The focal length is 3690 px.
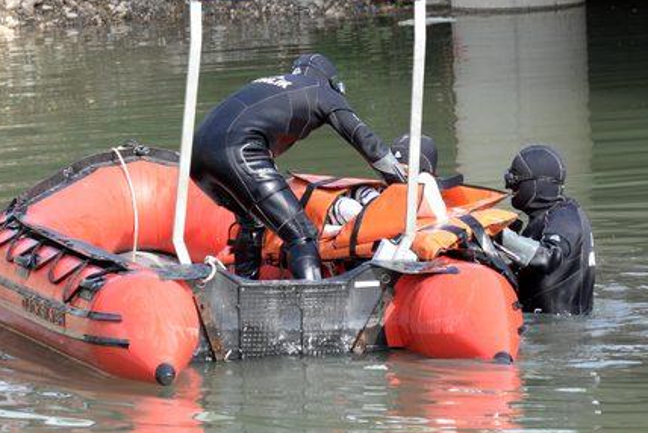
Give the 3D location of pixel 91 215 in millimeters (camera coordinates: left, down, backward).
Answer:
(1120, -4, -17792)

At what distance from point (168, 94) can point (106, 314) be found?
15.6 meters

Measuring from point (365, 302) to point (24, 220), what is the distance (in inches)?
89.4

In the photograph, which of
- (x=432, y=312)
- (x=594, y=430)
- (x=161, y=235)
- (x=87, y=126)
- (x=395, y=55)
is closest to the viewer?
(x=594, y=430)

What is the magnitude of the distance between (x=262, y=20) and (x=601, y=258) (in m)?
22.9

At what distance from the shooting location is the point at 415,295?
15.2 m

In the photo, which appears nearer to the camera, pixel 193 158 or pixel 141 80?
pixel 193 158

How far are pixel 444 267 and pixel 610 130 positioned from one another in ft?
34.2

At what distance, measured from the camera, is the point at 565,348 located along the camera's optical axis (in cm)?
1539

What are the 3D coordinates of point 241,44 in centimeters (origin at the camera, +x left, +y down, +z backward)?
(82, -171, -3670)

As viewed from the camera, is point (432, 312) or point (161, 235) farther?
point (161, 235)

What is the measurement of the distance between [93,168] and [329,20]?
2275 centimetres

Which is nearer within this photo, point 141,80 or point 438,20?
point 141,80

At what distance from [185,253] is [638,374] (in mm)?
2192

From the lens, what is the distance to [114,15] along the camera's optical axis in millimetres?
42398

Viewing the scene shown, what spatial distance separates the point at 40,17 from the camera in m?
42.5

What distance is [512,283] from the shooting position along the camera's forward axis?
15898mm

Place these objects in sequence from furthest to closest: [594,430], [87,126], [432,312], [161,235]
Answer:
1. [87,126]
2. [161,235]
3. [432,312]
4. [594,430]

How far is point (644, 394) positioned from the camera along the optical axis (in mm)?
13655

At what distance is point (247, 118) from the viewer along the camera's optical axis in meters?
16.3

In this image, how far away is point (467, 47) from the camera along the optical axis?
35.2m

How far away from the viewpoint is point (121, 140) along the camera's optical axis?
26056mm

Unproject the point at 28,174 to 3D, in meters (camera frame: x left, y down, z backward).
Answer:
(1.92, -0.27, -23.92)
